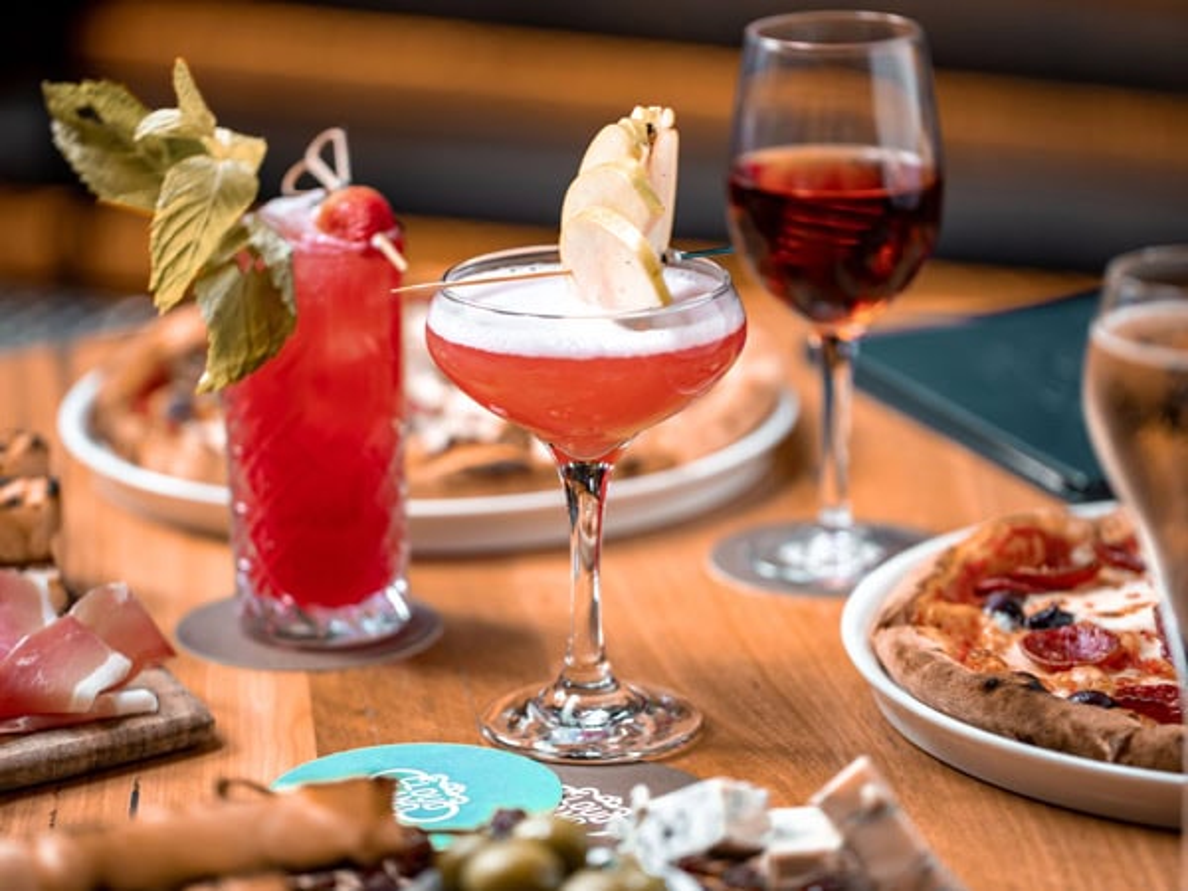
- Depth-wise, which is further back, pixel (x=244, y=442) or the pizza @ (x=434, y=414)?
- The pizza @ (x=434, y=414).
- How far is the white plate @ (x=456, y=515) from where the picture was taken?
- 112.1 cm.
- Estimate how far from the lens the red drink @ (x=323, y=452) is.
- 104.7 cm.
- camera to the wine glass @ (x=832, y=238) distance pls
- 110.2 cm.
